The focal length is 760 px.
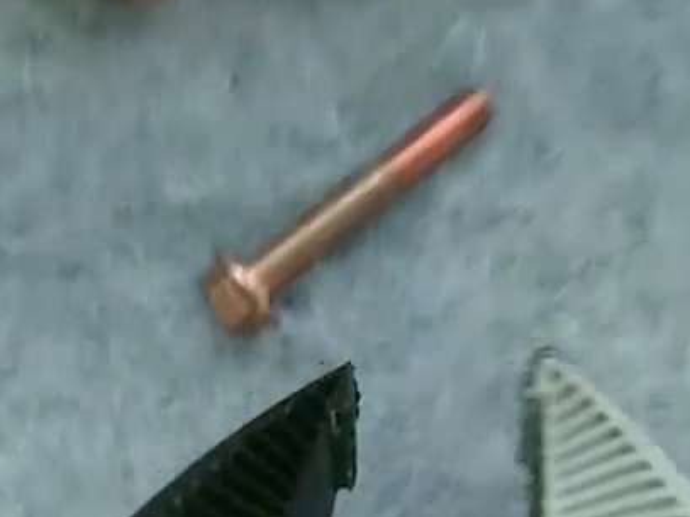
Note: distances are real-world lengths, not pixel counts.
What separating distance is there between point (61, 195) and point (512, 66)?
10.5cm

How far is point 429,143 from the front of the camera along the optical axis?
172 mm

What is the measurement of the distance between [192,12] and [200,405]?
3.38 inches

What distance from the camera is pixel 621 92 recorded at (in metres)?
0.185

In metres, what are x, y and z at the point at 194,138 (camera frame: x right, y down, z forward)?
(-0.033, -0.026, 0.169)

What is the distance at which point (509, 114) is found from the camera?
0.180 metres

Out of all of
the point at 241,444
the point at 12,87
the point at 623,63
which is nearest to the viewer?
the point at 241,444

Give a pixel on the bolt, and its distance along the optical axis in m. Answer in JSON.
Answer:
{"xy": [345, 209], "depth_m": 0.168}

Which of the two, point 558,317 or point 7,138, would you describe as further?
point 558,317

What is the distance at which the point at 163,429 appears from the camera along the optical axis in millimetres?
171

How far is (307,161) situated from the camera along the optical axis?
0.569ft

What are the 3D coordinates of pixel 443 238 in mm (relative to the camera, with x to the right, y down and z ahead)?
(23, -5, 179)

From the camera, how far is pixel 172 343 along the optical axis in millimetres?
170

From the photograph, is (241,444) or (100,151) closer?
(241,444)

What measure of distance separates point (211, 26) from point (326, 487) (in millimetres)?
103

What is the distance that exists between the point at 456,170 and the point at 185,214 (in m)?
0.063

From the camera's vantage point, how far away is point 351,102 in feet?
0.572

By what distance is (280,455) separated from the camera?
0.110 metres
